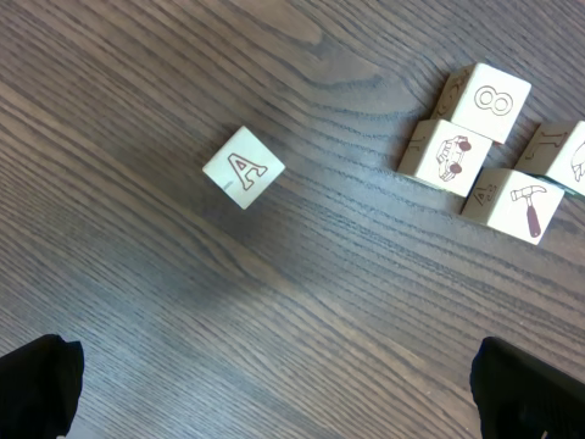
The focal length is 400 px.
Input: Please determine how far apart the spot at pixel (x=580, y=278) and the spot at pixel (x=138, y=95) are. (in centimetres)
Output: 28.1 cm.
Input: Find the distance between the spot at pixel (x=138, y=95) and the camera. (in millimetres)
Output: 210 mm.
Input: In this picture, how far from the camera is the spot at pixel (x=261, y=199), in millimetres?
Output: 226 mm.
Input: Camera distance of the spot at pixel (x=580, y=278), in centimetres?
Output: 25.1 cm.
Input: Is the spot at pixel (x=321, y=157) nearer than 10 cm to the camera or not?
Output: No.
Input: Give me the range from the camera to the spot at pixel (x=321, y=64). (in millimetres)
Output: 215 mm.
